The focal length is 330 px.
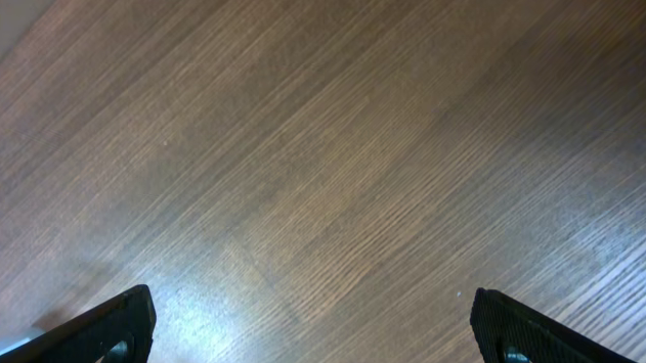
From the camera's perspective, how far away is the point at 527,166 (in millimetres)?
262

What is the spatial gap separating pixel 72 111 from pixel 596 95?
1.502 ft

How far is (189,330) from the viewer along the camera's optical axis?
11.43 inches

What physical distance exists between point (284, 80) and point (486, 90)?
6.65 inches

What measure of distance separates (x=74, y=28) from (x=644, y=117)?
0.502 metres

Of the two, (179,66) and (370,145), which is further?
(179,66)

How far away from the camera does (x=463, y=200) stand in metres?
0.267

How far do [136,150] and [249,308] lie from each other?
0.176m

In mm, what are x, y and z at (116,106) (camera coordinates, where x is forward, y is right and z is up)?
(308, -194, 70)

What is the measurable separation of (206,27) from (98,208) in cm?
19.5

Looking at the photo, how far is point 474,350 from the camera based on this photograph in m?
0.261

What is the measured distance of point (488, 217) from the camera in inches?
10.40

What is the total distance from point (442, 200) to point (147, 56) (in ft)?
0.966

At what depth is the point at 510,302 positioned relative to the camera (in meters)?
0.080

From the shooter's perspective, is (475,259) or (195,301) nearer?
(475,259)

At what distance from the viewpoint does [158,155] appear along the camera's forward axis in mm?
301

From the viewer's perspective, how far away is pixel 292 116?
11.31 inches

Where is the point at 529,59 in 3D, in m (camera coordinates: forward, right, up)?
(0.266, 0.167, 0.098)

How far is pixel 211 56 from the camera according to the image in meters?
0.299

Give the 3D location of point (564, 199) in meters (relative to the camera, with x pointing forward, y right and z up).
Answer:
(0.258, 0.189, -0.014)

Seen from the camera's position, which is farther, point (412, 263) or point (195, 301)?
point (195, 301)
